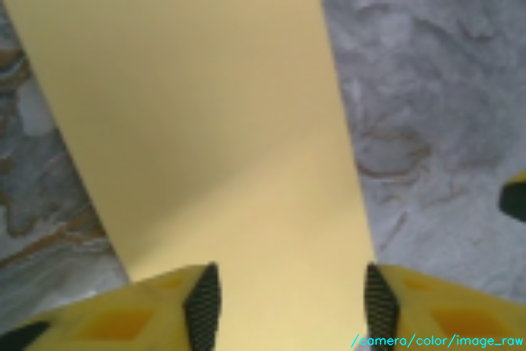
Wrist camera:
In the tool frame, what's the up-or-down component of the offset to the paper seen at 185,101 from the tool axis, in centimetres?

About 3.4cm up.

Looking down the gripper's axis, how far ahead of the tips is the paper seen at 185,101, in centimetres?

The paper seen at 185,101: 3.7cm.

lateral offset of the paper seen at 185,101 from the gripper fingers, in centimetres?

Estimate: 3.1cm to the left.

